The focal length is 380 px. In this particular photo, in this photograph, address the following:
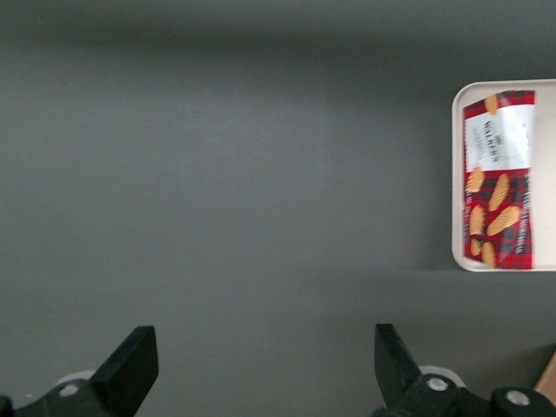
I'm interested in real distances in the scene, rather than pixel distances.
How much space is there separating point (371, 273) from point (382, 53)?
32.0 centimetres

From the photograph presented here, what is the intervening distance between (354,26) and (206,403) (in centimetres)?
61.7

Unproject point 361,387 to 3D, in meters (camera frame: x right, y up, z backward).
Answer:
(0.127, -0.273, -0.563)

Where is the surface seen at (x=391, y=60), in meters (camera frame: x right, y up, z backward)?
(0.163, 0.212, -0.530)

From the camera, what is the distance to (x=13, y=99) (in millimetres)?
601

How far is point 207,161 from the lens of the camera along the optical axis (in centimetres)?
57.0

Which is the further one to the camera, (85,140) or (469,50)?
(85,140)

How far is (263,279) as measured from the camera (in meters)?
0.571

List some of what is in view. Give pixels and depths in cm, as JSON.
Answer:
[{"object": "box", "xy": [498, 179], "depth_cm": 45.1}]

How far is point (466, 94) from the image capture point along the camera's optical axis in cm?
51.8

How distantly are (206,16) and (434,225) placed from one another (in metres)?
0.457

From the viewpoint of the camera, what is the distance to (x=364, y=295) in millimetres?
554

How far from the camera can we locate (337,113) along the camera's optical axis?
54.3 cm

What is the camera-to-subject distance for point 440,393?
97mm

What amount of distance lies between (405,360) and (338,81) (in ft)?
1.595

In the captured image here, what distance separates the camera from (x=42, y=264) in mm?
613
